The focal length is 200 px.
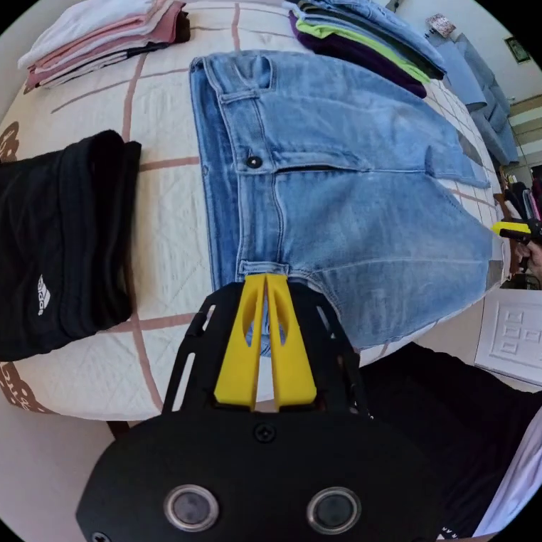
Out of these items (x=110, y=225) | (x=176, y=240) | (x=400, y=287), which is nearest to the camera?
(x=110, y=225)

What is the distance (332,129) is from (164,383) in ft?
1.57

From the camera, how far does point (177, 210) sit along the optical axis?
9.41 inches

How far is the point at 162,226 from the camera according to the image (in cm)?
23.3

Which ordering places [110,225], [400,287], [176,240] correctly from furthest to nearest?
[400,287] → [176,240] → [110,225]

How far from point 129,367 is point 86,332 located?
3.92 inches

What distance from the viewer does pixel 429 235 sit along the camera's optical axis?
352 millimetres

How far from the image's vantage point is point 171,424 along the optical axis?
43 millimetres

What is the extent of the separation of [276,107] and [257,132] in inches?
2.47

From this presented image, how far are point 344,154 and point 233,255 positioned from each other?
0.25 m

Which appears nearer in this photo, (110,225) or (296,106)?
(110,225)

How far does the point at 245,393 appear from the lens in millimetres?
61

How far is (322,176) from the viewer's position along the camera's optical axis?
0.28 meters

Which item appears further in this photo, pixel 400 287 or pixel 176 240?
pixel 400 287

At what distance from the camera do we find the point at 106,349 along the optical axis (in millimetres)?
207

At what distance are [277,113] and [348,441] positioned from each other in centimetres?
36.4

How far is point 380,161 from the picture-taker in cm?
30.7

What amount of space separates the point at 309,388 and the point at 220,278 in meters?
0.20

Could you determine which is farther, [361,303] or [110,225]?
[361,303]

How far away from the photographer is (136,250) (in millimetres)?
222

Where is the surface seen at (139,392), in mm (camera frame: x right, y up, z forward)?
(-192, -178, 220)

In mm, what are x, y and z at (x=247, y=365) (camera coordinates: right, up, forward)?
(-8, -36, 70)

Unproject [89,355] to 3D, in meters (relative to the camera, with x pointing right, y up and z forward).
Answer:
(-0.265, -0.122, 0.199)
